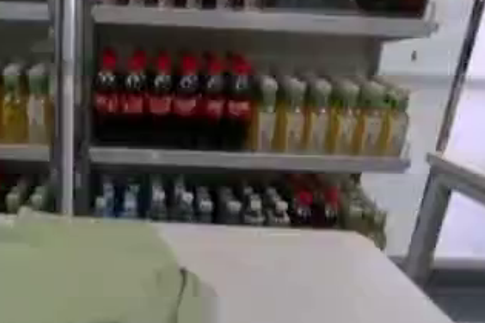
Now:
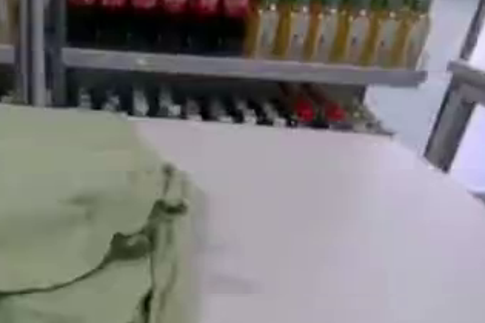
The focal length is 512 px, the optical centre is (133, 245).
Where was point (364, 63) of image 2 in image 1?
[353, 154]
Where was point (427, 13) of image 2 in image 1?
[405, 110]
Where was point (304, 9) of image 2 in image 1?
[297, 111]
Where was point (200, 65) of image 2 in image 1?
[210, 159]
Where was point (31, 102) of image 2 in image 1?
[61, 194]
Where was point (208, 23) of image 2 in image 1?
[215, 125]
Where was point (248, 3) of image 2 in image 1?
[249, 107]
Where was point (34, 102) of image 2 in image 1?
[63, 194]
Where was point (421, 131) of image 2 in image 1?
[411, 209]
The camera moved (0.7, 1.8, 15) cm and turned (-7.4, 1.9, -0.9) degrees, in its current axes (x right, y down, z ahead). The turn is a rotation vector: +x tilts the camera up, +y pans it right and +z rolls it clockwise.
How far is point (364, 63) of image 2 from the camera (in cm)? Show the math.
Match in image 1: (353, 154)
Lens distortion: small
Without the rotation = (353, 154) rotated by (7.4, -1.9, 0.9) degrees = (342, 89)
Parallax in y = 89 - 63 = 26 px
Pixels from centre = 89 - 245 = -156 px
Depth = (focal length × move down - pixels from centre × move ahead) / parallax = (512 × 1.8 - (-156) × 15) / 26 = (921.6 - (-2340)) / 26 = 3261.6 / 26 = 125.4 cm
